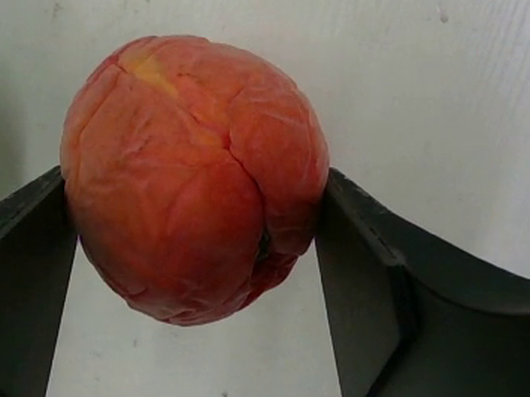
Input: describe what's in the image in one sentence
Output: A wrinkled reddish-orange round fruit sits between two black gripper fingers above a pale, slightly marked surface.
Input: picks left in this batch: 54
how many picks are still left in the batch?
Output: 54 picks
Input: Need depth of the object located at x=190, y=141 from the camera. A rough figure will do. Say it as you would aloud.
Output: twelve centimetres
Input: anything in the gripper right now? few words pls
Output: a wrinkled, round red-orange fruit
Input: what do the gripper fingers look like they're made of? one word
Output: plastic
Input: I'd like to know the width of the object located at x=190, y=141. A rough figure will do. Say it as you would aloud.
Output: six centimetres
